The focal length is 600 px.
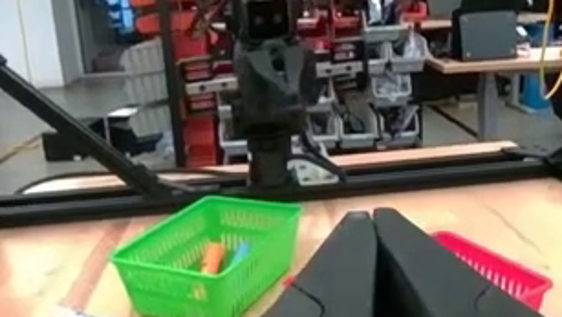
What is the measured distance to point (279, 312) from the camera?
0.07 m

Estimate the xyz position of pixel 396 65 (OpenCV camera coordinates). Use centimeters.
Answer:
(41.8, -33.8, 210.4)

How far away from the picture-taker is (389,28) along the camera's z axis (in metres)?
2.10

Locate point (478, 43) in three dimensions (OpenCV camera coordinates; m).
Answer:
(0.746, -0.435, 2.171)

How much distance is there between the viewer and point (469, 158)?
0.79 meters

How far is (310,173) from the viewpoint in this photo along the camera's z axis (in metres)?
0.75

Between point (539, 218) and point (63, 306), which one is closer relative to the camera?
point (63, 306)

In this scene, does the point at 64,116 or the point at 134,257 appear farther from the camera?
the point at 64,116

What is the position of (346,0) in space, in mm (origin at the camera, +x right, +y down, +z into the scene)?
(241, -573, 2112)

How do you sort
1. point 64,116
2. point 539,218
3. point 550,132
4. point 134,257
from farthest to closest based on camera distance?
point 550,132
point 64,116
point 539,218
point 134,257

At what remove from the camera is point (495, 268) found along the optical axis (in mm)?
433

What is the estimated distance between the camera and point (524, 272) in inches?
16.15

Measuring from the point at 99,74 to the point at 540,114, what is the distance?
3405 millimetres

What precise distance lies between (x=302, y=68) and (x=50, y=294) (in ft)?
1.02

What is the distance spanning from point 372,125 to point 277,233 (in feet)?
5.68

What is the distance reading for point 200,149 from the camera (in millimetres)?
2576

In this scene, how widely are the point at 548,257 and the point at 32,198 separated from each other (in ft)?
1.97

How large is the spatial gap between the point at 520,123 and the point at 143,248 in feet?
10.77

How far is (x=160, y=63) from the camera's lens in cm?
255.3

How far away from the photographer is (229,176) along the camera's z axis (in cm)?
78.1

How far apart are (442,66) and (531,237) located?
161.7cm

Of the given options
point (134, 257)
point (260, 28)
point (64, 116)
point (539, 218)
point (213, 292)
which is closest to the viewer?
point (213, 292)

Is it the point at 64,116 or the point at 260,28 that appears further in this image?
the point at 64,116
